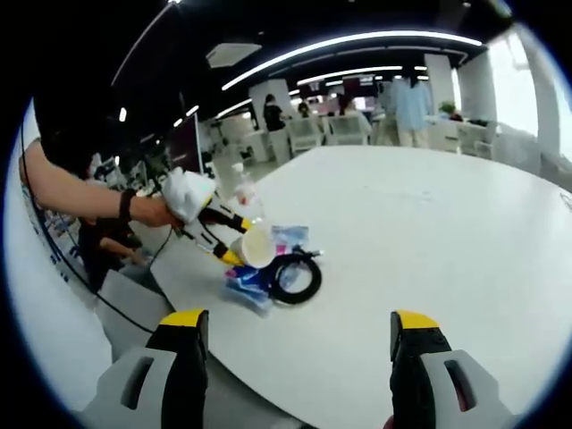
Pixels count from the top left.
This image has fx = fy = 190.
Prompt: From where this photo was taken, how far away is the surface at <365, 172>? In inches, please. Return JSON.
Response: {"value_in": 26.5}

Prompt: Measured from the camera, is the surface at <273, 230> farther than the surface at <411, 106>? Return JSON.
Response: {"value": false}

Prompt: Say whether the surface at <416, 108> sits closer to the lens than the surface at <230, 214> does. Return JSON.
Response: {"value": false}

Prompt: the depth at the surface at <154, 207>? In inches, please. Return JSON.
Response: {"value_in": 10.3}

